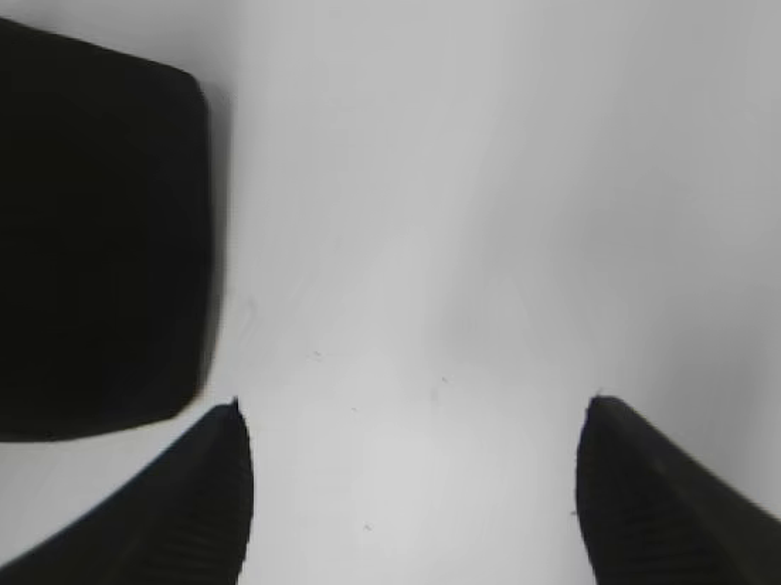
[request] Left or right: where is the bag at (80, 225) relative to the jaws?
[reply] left
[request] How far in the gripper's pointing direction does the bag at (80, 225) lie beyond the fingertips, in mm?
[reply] 131
